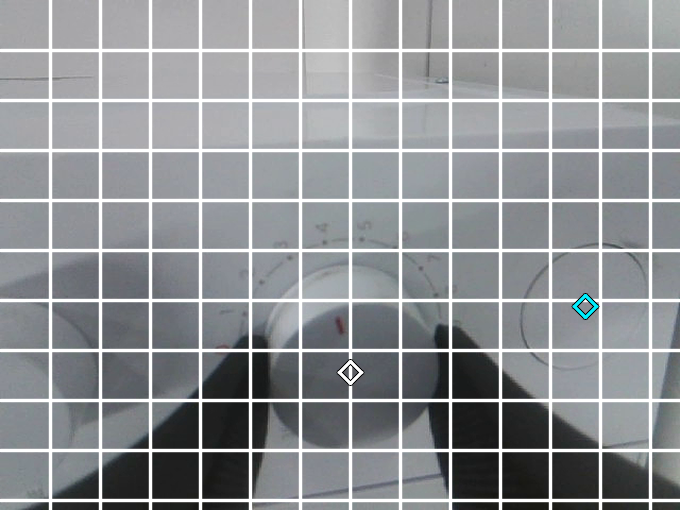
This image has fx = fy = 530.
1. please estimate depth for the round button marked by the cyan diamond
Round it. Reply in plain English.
The distance from the camera to the round button marked by the cyan diamond comes out to 13 cm.
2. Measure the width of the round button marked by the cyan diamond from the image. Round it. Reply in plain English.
From the image, the width of the round button marked by the cyan diamond is estimated at 3 cm.
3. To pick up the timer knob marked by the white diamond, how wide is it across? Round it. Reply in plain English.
The width of the timer knob marked by the white diamond is 3 cm.
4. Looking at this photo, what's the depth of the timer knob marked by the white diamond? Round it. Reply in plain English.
The picture puts the timer knob marked by the white diamond at a depth of 11 cm.
